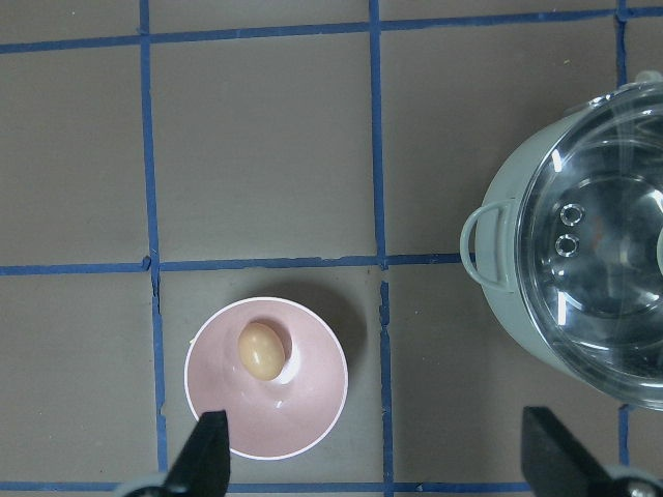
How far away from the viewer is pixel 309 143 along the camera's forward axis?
49.8cm

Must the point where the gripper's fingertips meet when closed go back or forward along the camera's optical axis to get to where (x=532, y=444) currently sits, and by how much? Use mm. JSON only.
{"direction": "back", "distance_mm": 22}

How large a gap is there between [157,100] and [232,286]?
21.0 centimetres

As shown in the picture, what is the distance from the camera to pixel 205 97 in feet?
1.649

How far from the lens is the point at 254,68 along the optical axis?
19.64 inches

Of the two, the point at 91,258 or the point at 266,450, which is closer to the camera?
the point at 266,450

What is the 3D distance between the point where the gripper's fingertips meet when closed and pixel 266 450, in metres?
0.310

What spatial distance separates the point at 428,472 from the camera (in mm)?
501

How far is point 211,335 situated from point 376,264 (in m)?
0.178

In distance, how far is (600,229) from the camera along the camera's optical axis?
0.448 m

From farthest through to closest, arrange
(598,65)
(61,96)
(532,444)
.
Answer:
1. (61,96)
2. (598,65)
3. (532,444)

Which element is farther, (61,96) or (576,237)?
(61,96)

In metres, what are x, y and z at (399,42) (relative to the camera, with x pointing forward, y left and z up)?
(0.490, -0.066, 0.212)

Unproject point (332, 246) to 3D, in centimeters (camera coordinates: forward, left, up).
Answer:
(50.0, 0.2, 0.4)

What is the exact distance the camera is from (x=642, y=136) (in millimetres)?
412

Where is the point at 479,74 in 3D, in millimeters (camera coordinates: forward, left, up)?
(486, -147, 179)

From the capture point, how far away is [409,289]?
0.497 m

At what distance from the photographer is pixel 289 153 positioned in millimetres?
500

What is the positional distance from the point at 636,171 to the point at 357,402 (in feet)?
1.139

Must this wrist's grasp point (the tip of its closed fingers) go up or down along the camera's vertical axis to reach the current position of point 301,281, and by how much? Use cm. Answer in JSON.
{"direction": "up", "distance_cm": 2.5}

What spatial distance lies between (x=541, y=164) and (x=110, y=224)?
423 millimetres

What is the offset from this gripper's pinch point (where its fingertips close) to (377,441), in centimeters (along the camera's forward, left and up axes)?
(34.3, -3.3, -14.3)

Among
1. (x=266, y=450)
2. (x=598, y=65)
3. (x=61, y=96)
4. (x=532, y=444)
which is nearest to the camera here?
(x=532, y=444)

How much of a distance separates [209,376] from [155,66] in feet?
1.065

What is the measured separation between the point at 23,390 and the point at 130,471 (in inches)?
5.78

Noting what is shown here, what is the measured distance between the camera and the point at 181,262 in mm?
510
